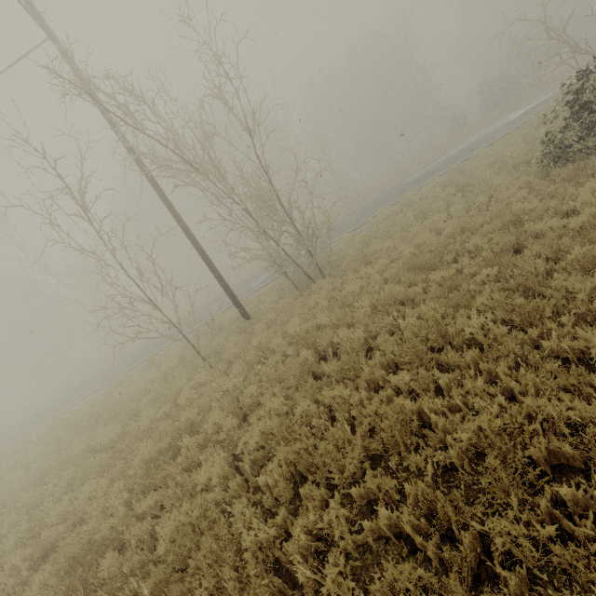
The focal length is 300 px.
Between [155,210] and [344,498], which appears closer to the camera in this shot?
[344,498]

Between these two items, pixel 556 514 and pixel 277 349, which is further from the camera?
pixel 277 349

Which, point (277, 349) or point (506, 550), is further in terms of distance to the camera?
point (277, 349)

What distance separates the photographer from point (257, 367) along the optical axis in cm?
836

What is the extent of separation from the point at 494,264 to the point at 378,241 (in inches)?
263

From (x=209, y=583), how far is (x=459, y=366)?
4.51m

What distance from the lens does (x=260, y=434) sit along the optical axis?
5316mm

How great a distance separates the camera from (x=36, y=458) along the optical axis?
12.0 m

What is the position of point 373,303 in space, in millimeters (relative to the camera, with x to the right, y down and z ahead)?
(2031, 137, 7973)

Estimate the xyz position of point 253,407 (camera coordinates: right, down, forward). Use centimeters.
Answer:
(-104, 257, 701)

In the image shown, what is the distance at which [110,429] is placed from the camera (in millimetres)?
9688

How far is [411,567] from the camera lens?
267cm

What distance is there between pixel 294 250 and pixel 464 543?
1012cm

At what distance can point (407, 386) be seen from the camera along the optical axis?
4.95 meters

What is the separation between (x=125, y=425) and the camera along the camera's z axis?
31.9 ft

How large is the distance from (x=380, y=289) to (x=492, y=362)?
471 centimetres

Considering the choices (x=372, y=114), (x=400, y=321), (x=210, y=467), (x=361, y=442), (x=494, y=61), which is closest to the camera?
(x=361, y=442)

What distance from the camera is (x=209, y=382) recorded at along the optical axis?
9.55 meters

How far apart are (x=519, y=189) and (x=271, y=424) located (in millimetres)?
10395

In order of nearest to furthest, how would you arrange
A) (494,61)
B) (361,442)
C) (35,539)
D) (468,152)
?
(361,442)
(35,539)
(468,152)
(494,61)
